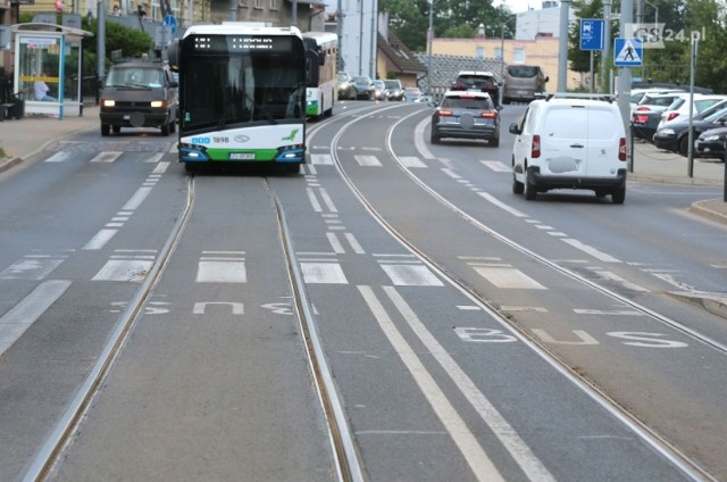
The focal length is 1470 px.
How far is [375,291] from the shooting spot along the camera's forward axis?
1406cm

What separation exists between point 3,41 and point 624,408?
40801 millimetres

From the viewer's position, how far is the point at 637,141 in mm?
50438

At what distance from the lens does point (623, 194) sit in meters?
27.2

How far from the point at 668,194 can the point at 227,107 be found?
9096mm

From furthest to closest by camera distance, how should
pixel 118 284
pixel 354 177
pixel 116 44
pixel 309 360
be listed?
1. pixel 116 44
2. pixel 354 177
3. pixel 118 284
4. pixel 309 360

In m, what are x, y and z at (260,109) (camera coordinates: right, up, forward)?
(-2.07, 2.64, 29.59)

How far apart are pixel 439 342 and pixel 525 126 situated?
17515 millimetres

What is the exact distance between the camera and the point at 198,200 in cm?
2508

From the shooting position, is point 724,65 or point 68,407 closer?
point 68,407

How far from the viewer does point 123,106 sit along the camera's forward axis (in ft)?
139

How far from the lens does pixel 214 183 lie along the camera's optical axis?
28.9 metres

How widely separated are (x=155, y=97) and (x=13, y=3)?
19208mm

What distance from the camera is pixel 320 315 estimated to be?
12.4 meters

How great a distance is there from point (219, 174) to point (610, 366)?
71.4 ft

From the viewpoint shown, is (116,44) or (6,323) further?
(116,44)

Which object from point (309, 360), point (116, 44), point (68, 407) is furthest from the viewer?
point (116, 44)

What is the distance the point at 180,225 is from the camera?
68.1 feet

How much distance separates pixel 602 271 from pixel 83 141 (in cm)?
2575

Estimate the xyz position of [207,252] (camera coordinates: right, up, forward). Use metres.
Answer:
(-1.84, -0.14, 17.31)

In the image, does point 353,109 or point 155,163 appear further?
point 353,109

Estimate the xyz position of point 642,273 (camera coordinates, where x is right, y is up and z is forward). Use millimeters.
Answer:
(3160, -367, 16672)

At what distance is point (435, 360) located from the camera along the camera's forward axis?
1024 centimetres
